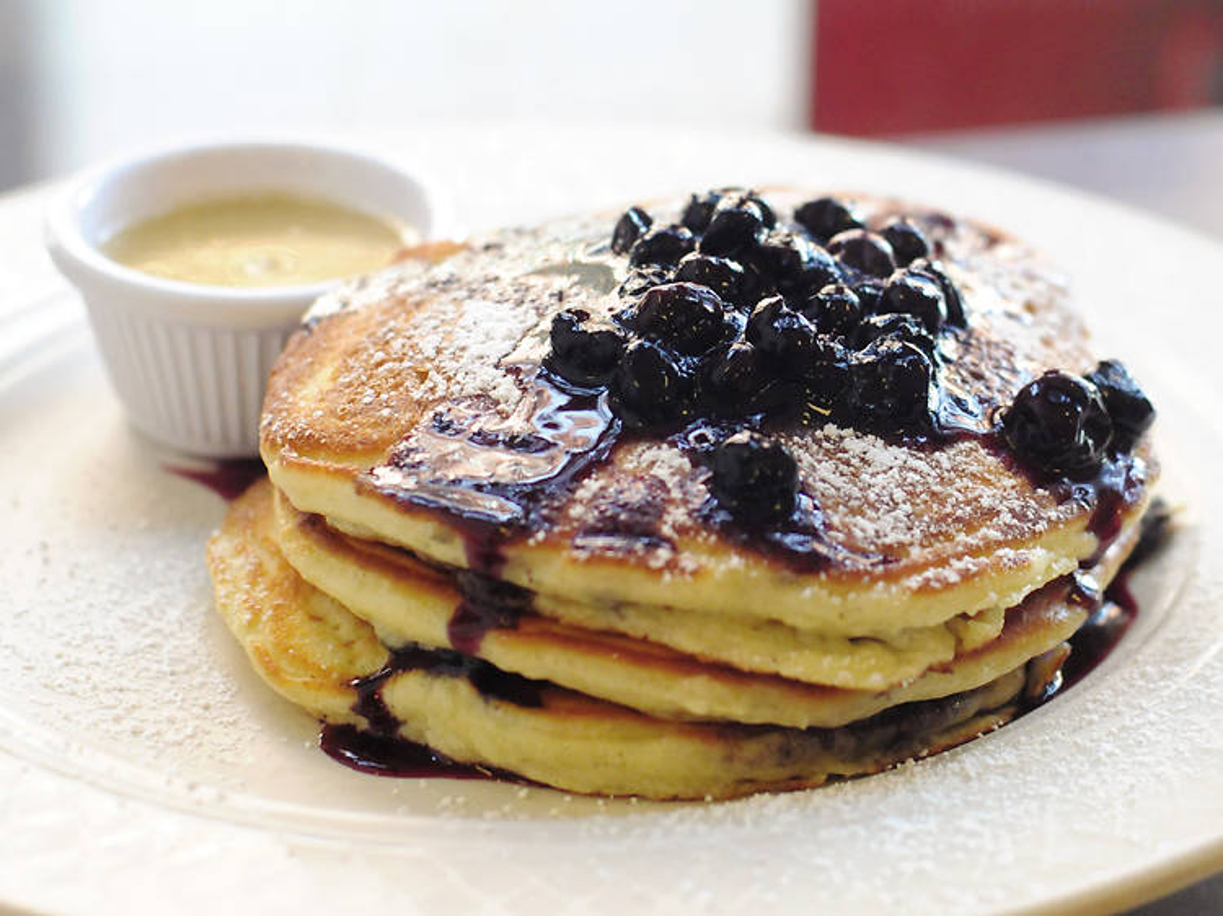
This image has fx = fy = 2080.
Query: how long is the thing, the top pancake seen at (646, 499)
Result: approx. 12.3cm
Query: Along the viewing direction, how far away is the top pancake seen at (646, 499)?
Result: approx. 28.1cm
Query: How wide should I open the fingers to get around the white ramekin seen at (199, 323)?
Result: approx. 5.9cm
